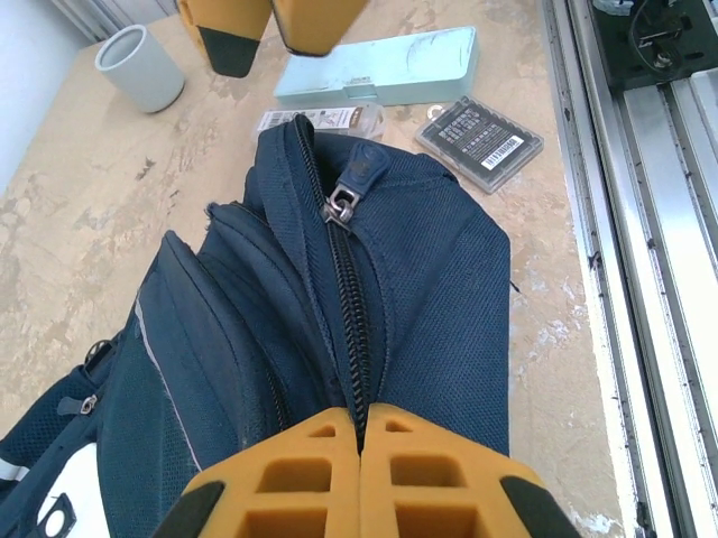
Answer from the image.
Please report how much more distance separates the camera from the spot at (141, 235) than from the spot at (678, 183). A rough figure will do.
Answer: 17cm
Is the pale teal pencil case at pixel (376, 70) located more distant from the camera compared to the silvery-white bar at pixel (611, 269)?
Answer: Yes
Find out if the dark gridded rectangle at pixel (480, 128) is farther than 80cm from the camera
Answer: No
Is the spot at (245, 156) or is the spot at (672, 216) the farther one from the camera?
Answer: The spot at (245, 156)
How far away from the viewer does the spot at (95, 274) sit? A rough figure will do.
Answer: 45cm
I want to know how far the spot at (459, 24) is from the camera. A rough figure will do.
Answer: 43cm
